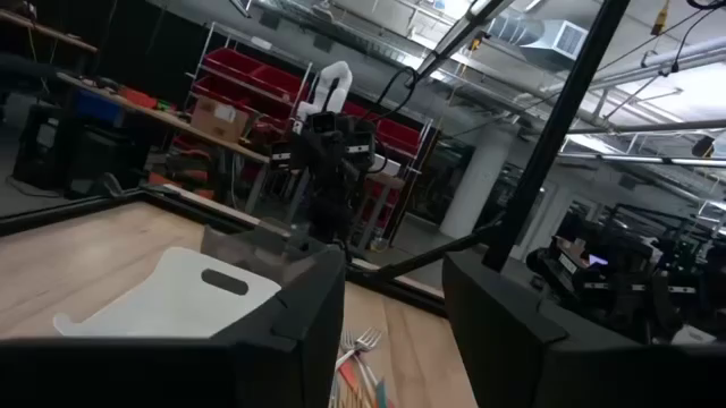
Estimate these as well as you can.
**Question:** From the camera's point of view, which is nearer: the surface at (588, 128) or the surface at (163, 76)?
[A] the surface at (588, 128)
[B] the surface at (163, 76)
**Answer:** [B]

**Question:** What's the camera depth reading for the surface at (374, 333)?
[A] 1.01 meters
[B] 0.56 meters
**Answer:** [B]

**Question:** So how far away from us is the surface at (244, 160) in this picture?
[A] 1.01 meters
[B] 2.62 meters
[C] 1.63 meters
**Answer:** [B]

